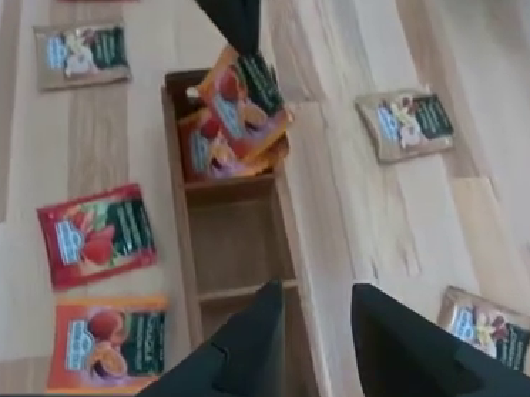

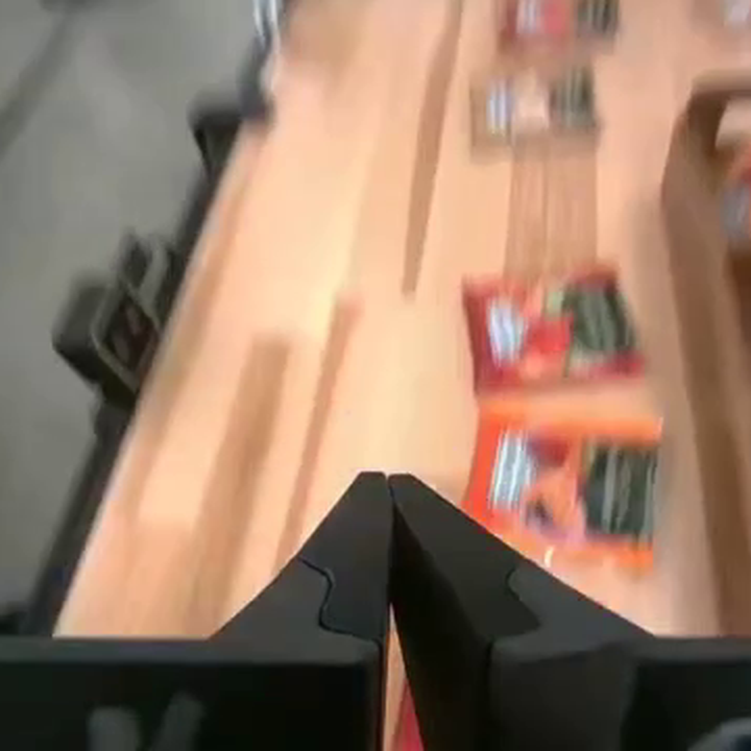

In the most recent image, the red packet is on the right.
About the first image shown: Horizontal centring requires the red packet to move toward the right.
